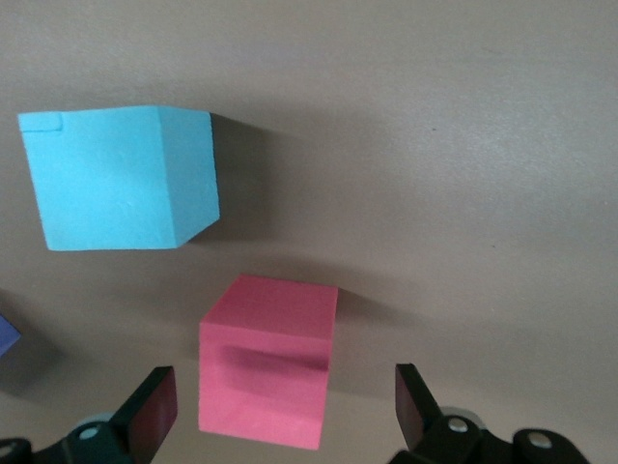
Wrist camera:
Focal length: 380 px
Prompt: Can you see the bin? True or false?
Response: False

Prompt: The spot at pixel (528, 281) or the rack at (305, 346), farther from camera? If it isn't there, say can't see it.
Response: can't see it

Prompt: Locate a light blue block with one point. If it isn't there, say can't see it.
Response: (121, 179)

